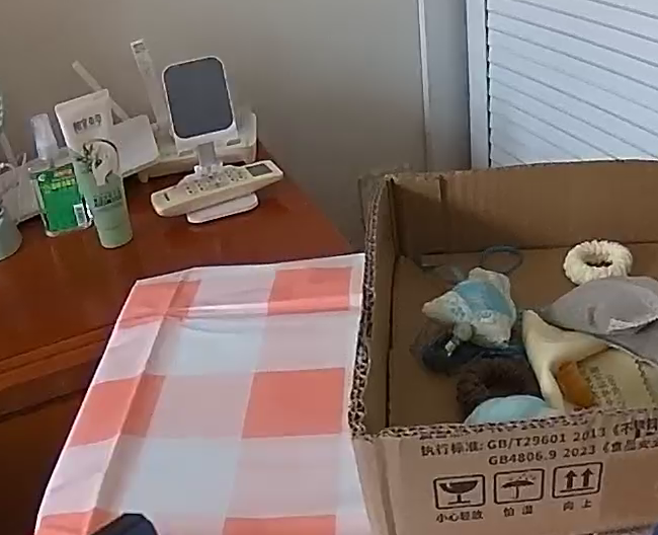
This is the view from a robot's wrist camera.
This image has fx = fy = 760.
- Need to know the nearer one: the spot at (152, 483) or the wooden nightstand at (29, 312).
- the spot at (152, 483)
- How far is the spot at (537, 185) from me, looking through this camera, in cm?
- 48.8 centimetres
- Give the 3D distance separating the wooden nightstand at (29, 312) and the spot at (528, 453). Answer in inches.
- 20.6 inches
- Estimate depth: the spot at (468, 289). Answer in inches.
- 16.1 inches
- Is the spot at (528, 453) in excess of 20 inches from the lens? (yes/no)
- no
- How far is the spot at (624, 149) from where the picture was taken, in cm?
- 79.7 centimetres
